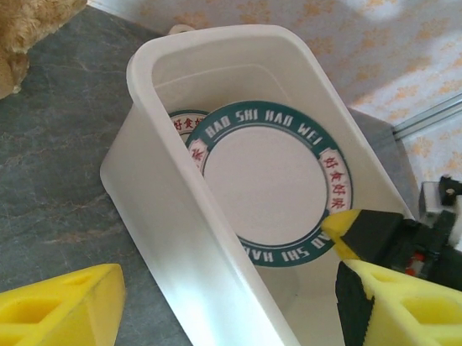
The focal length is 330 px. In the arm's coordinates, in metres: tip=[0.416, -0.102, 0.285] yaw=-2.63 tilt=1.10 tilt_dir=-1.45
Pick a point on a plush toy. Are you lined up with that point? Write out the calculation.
Plush toy: pixel (3, 21)
Spot straight below the gripper: (48, 322)
Offset right in the image ≈ -0.104 m
Offset up in the image ≈ 0.212 m
Image right, in the arm's axes = (cos(yaw), sin(yaw)) = (cos(-2.63), sin(-2.63)) = (-0.872, -0.490)
Image up, in the arm's axes = (-sin(yaw), cos(yaw)) = (0.490, -0.872)
Move = offset right · image right + offset up · image up = -0.104 · (-0.872, -0.490) + 0.212 · (0.490, -0.872) = (0.195, -0.134) m
Goal = tip + move = (0.416, -0.102) + (0.195, -0.134) = (0.611, -0.236) m
Length of the move = √(0.195² + (-0.134)²) = 0.237 m
Lined up (within 0.02 m)? 0.237 ≥ 0.02, so no
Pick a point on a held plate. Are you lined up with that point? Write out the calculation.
Held plate: pixel (267, 180)
Spot straight below the gripper: (48, 322)
Offset right in the image ≈ 0.156 m
Offset up in the image ≈ 0.133 m
Image right, in the arm's axes = (cos(yaw), sin(yaw)) = (cos(-2.63), sin(-2.63)) = (-0.872, -0.490)
Image up, in the arm's axes = (-sin(yaw), cos(yaw)) = (0.490, -0.872)
Move = offset right · image right + offset up · image up = 0.156 · (-0.872, -0.490) + 0.133 · (0.490, -0.872) = (-0.071, -0.192) m
Goal = tip + move = (0.416, -0.102) + (-0.071, -0.192) = (0.345, -0.294) m
Length of the move = √((-0.071)² + (-0.192)²) = 0.205 m
Lined up (within 0.02 m)? 0.205 ≥ 0.02, so no
